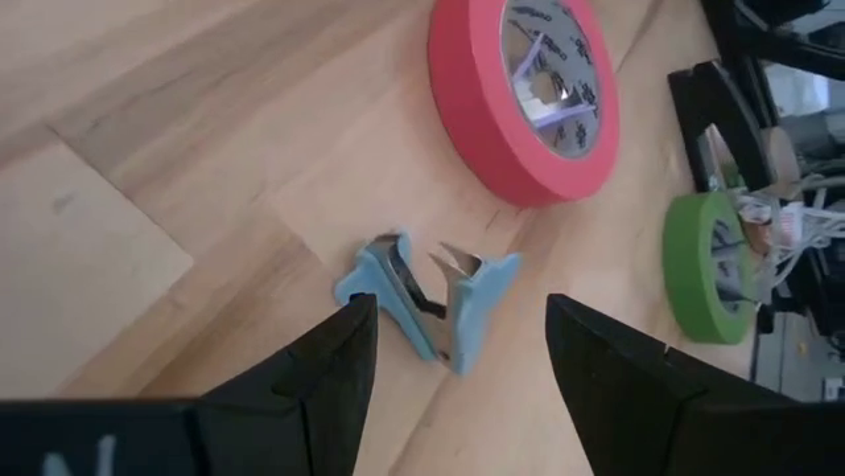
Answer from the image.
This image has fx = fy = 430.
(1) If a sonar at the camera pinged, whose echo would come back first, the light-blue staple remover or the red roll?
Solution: the light-blue staple remover
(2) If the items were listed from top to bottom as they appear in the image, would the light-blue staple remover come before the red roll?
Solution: no
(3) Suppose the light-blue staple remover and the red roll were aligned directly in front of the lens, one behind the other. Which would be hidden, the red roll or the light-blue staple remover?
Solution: the red roll
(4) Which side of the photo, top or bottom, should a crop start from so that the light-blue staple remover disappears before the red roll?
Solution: bottom
